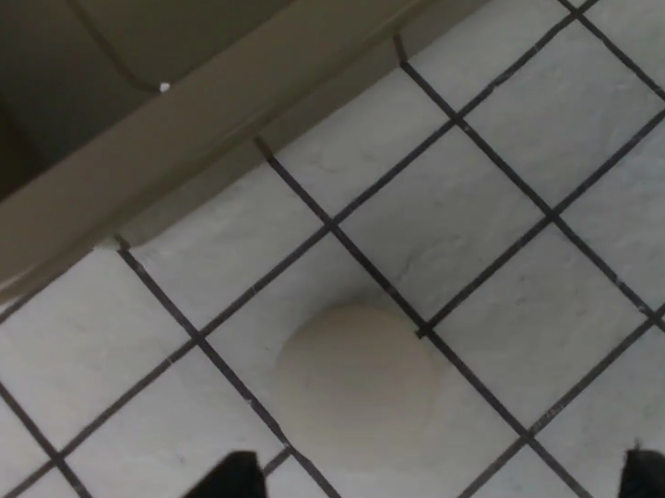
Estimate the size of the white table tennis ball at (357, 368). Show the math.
Actual size ≈ 4.3 cm
Opposite edges: (335, 468), (371, 308)
Size in pixels = √((371 - 335)² + (468 - 308)²) = 164 px
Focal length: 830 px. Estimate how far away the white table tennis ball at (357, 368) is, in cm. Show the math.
Distance = focal length × actual size / size in pixels = 830 × 4.3 / 164 = 21.8 cm
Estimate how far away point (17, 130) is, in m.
0.233
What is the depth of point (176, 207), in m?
0.220
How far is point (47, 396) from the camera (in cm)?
22.3
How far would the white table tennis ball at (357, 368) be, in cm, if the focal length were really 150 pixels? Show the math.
Distance = focal length × actual size / size in pixels = 150 × 4.3 / 164 = 3.9 cm
